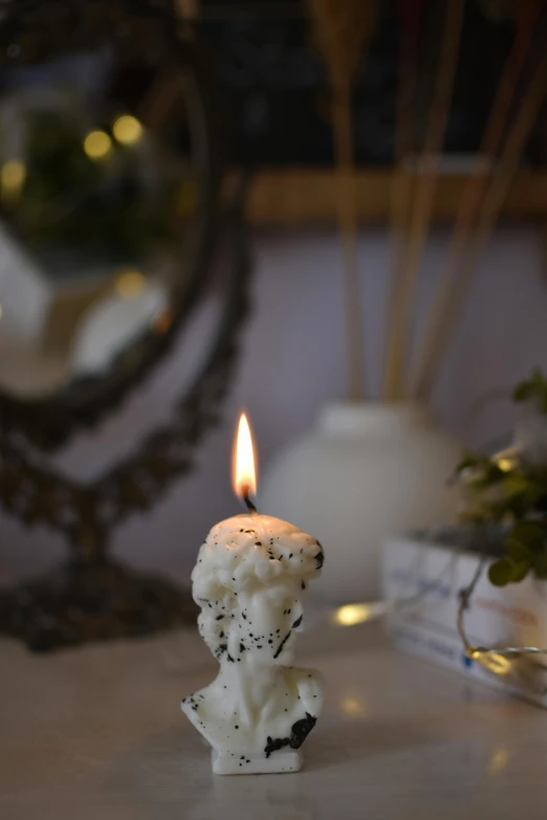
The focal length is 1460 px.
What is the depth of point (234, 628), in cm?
43.2
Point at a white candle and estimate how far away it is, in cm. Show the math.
Pixel: (254, 637)
Edge pixels: (244, 420), (257, 772)
Apparent size = sqrt((257 - 244)^2 + (772 - 420)^2) = 352 px
Actual size ≈ 10.4 cm
Distance from the camera = focal length * actual size / apparent size = 1460 * 10.4 / 352 = 43.1 cm
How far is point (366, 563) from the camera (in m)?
0.641
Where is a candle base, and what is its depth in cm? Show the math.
Pixel: (255, 763)
Edge pixels: (211, 762), (302, 762)
Apparent size = 302 - 211 = 91 px
Actual size ≈ 2.7 cm
Distance from the camera = focal length * actual size / apparent size = 1460 * 2.7 / 91 = 43.3 cm
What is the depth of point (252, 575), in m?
0.424
